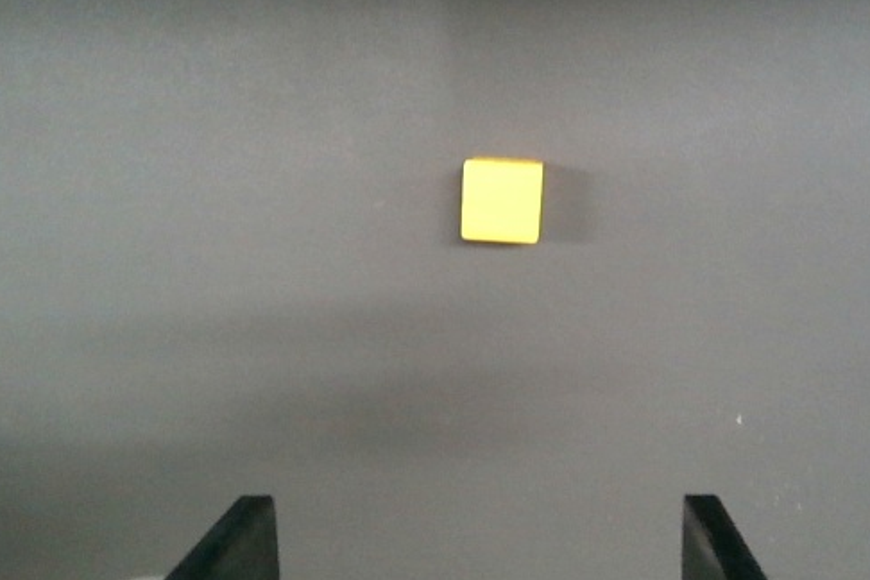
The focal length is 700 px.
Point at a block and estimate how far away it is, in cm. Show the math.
Location: (500, 187)
Edge pixels: (499, 242), (503, 158)
Size in the image = sqrt((503 - 499)**2 + (242 - 158)**2) = 84 px
Physical size ~ 5.3 cm
Distance = focal length * physical size / size in the image = 700 * 5.3 / 84 = 44.2 cm
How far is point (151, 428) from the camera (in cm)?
54.1
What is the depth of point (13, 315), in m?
0.528
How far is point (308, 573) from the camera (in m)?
0.560
